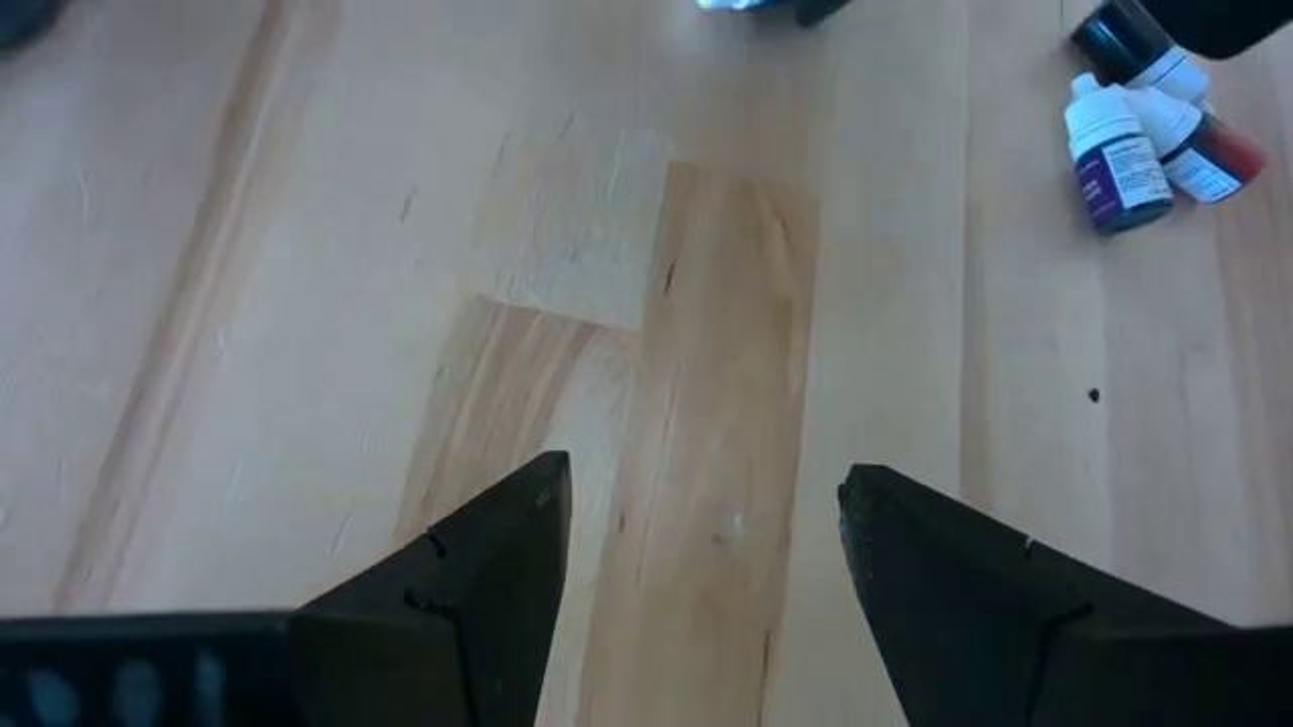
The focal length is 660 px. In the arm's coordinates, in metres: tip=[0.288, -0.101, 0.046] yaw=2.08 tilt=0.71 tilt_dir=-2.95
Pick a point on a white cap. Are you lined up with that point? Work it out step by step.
White cap: pixel (1102, 120)
Where the gripper would land if it went straight down: (650, 510)
Offset right in the picture ≈ 0.130 m
Offset up in the picture ≈ 0.113 m
Picture right, in the arm's axes = (cos(yaw), sin(yaw)) = (cos(2.08), sin(2.08)) = (-0.487, 0.873)
Picture up, in the arm's axes = (-sin(yaw), cos(yaw)) = (-0.873, -0.487)
Move = offset right · picture right + offset up · picture up = 0.130 · (-0.487, 0.873) + 0.113 · (-0.873, -0.487) = (-0.162, 0.058) m
New position = tip + move = (0.288, -0.101) + (-0.162, 0.058) = (0.126, -0.043) m
Distance to move = √((-0.162)² + 0.058²) = 0.172 m
Lined up (within 0.02 m)? 0.172 ≥ 0.02, so no
